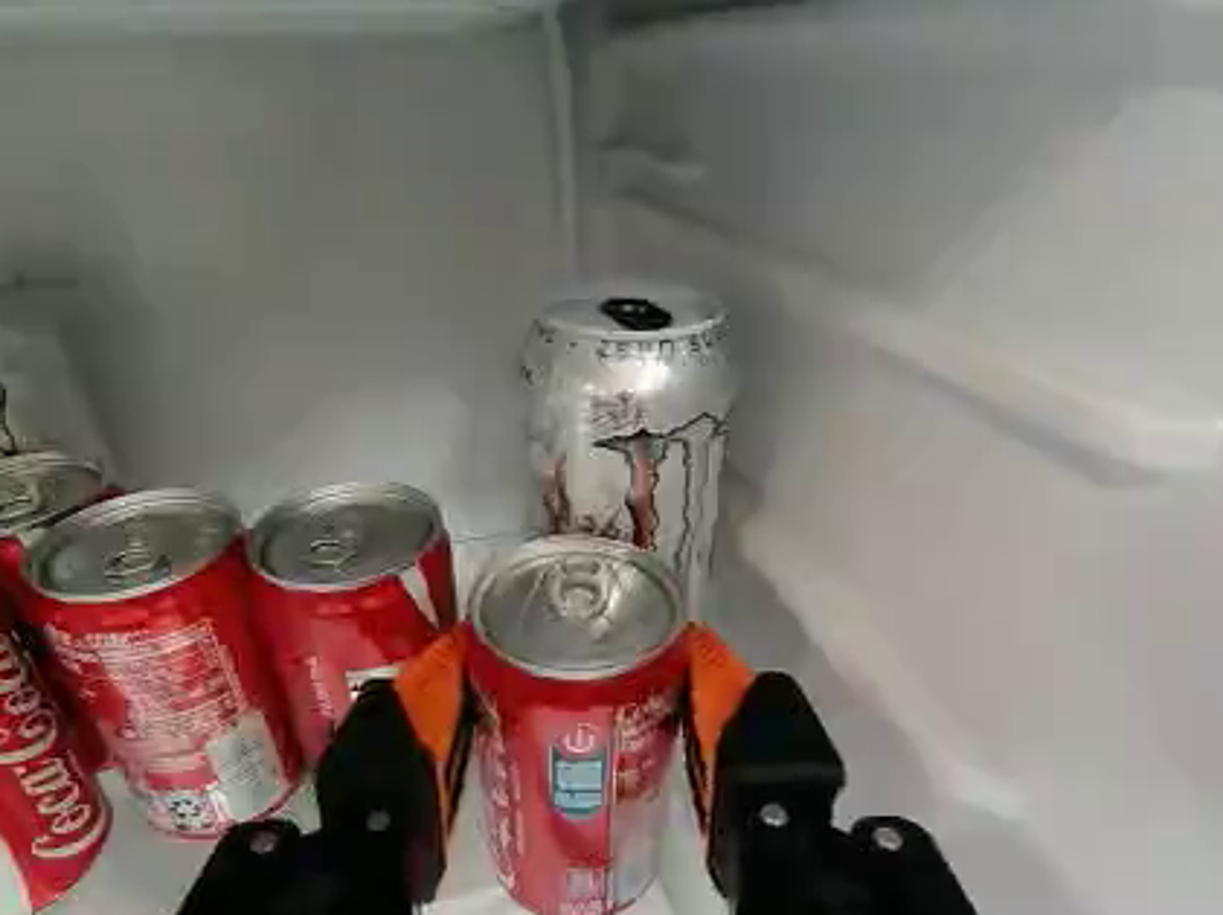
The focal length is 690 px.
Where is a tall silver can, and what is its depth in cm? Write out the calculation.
Location: (631, 373)
Endpoints: (530, 426), (722, 456)
Apparent size = √((722 - 530)² + (456 - 426)²) = 194 px
Physical size ≈ 5.6 cm
Depth = focal length · physical size / apparent size = 690 · 5.6 / 194 = 19.9 cm
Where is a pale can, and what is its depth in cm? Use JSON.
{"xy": [579, 620], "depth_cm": 16.5}
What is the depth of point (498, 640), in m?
0.161
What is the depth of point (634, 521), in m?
0.201
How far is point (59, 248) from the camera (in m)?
0.289
